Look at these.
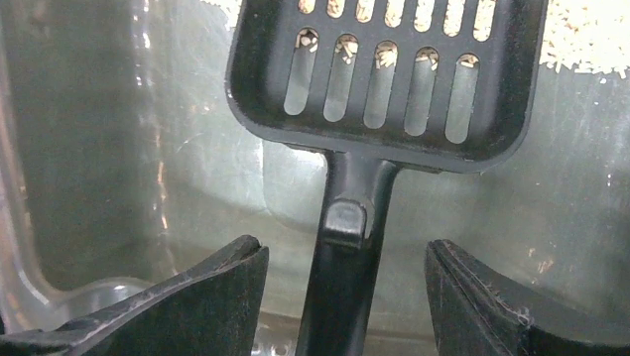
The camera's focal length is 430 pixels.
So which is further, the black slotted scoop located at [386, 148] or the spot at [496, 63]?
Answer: the spot at [496, 63]
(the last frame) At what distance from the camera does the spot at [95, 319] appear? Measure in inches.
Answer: 3.1 inches
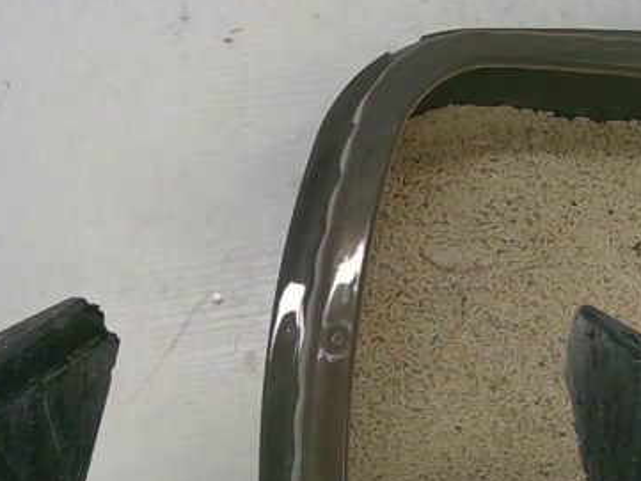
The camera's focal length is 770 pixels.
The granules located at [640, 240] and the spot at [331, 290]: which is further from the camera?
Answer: the granules located at [640, 240]
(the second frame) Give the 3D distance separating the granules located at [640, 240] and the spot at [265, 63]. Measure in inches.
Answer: 7.7 inches
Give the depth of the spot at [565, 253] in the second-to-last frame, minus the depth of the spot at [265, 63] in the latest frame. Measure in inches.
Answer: -7.6 inches
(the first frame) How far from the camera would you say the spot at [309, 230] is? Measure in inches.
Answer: 8.3 inches
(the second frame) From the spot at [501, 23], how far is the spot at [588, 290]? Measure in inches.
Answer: 5.4 inches
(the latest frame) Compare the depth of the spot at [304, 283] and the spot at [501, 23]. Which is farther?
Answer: the spot at [501, 23]
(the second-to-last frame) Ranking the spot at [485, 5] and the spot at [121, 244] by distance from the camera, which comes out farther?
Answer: the spot at [121, 244]
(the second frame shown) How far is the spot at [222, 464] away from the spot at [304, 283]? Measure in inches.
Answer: 5.4 inches
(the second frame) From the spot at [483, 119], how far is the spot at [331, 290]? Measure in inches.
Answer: 5.5 inches
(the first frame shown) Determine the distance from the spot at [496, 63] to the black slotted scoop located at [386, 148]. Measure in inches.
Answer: 2.5 inches
